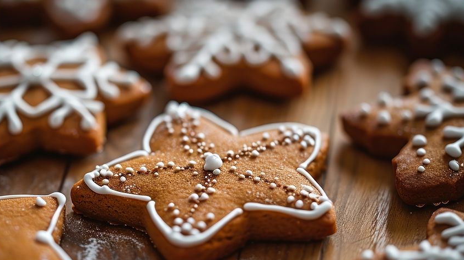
**Question:** how far away is the star-shaped gingerbread cookie near (212, 185) from the camera in this shot
Roughly is fine. Answer in a sentence.
**Answer:** The depth of the star-shaped gingerbread cookie near (212, 185) is 268 mm.

